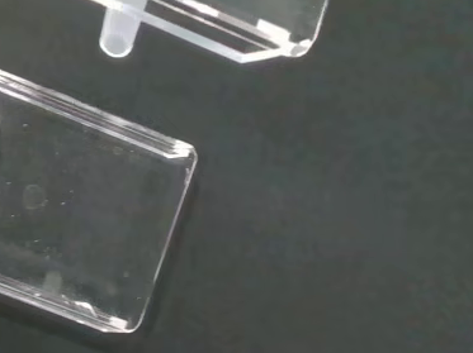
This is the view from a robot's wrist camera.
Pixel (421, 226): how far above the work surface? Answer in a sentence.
It's 0.0 centimeters up.

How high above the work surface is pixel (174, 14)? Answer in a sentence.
It's 18.1 centimeters up.

